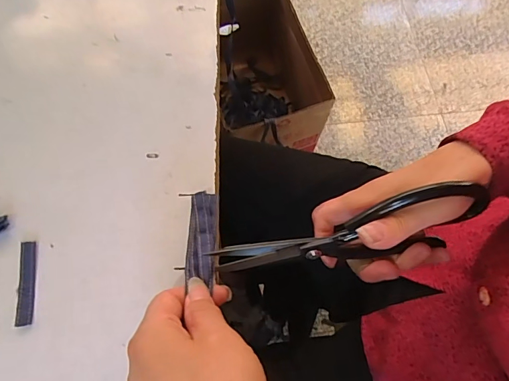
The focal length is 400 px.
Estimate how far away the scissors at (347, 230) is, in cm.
28.1
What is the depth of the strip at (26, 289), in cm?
27.6
